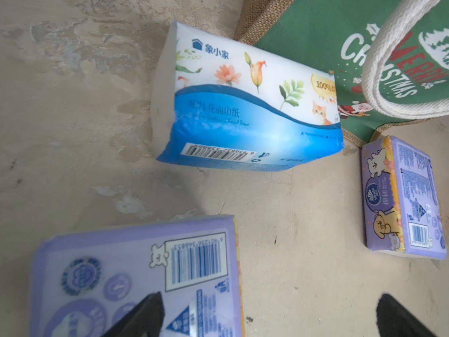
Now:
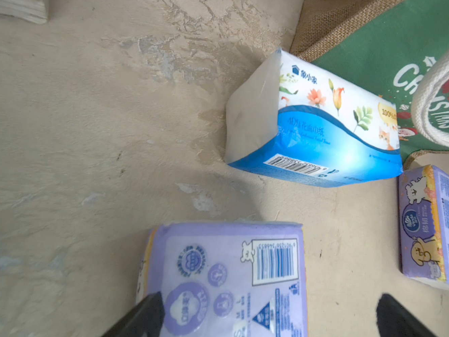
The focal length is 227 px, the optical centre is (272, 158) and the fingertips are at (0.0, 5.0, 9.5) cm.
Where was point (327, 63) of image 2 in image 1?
[271, 43]
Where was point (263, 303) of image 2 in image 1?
[181, 308]
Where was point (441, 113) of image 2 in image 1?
[394, 81]
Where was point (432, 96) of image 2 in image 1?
[381, 65]
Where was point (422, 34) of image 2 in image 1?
[360, 1]
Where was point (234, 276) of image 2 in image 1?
[141, 285]
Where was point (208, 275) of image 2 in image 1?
[105, 289]
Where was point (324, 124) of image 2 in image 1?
[239, 104]
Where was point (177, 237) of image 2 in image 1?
[62, 251]
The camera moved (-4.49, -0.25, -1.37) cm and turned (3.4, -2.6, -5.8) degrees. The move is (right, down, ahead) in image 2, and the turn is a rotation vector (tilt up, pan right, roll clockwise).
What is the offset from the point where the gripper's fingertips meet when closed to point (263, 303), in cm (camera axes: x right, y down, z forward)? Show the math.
In image 1: (181, 308)
Lens distortion: small
Without the rotation = (181, 308) rotated by (-3.4, 2.6, 5.8) degrees = (174, 315)
Disparity in x = 174 - 263 = -89 px
Pixels from centre = 174 - 272 = -98 px
Depth = (focal length × move right - pixels from centre × move ahead) / disparity = (227 × (-4.49) - (-98) × (-1.37)) / (-89) = (-1019.23 - 134.26) / (-89) = -1153.49 / (-89) = 13.0 cm
Right of the camera ≈ -0.5 cm
Down from the camera ≈ 7.8 cm
Offset = (right, down, depth) - fingertips = (-0.5, 7.8, 13.0) - (0.0, 5.0, 9.5) = (-0.5, 2.8, 3.5) cm
Between the fingers? no
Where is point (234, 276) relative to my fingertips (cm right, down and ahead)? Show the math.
In image 1: (141, 285)
Lens distortion: small
Without the rotation = (141, 285) rotated by (-3.4, 2.6, 5.8) degrees = (137, 286)
Disparity in x = 137 - 234 = -97 px
Pixels from centre = 137 - 272 = -135 px
Depth = (focal length × move right - pixels from centre × move ahead) / disparity = (227 × (-4.49) - (-135) × (-1.37)) / (-97) = (-1019.23 - 184.95) / (-97) = -1204.18 / (-97) = 12.4 cm
Right of the camera ≈ -2.1 cm
Down from the camera ≈ 6.1 cm
Offset = (right, down, depth) - fingertips = (-2.1, 6.1, 12.4) - (0.0, 5.0, 9.5) = (-2.1, 1.1, 2.9) cm
Between the fingers? no
